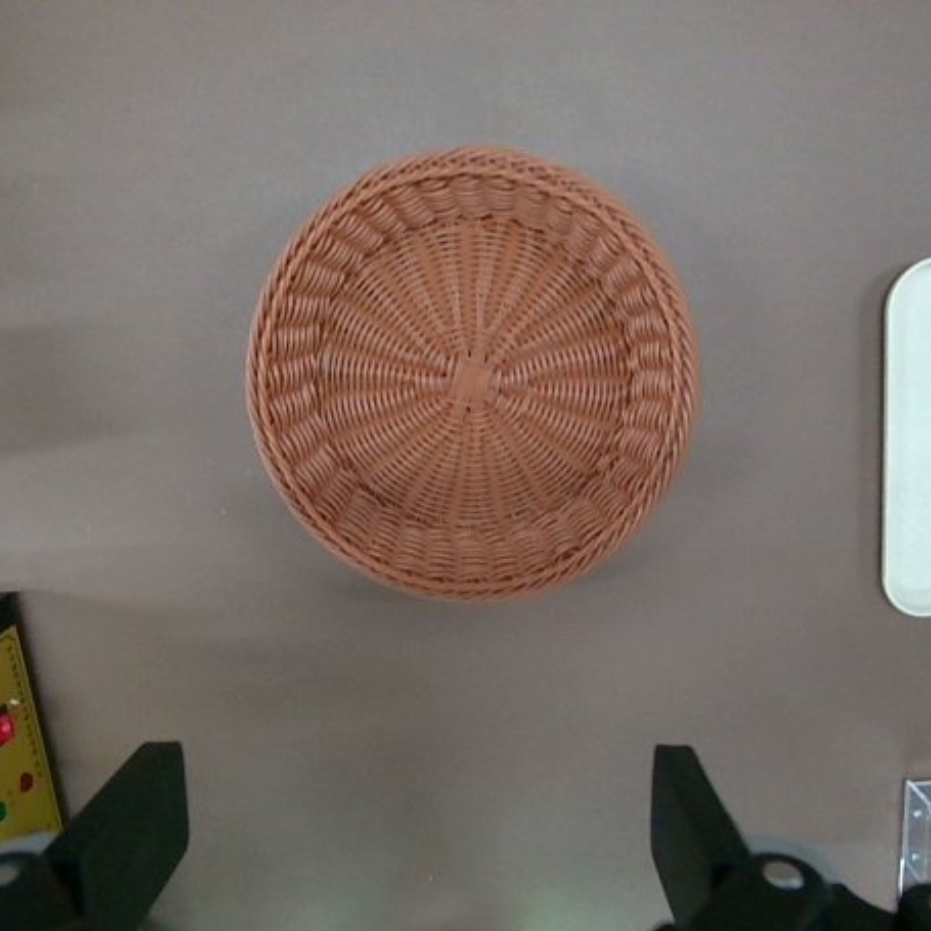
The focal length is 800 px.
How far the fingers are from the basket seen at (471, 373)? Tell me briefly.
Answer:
The basket seen at (471, 373) is located 41.5 centimeters from the end effector's fingertips.
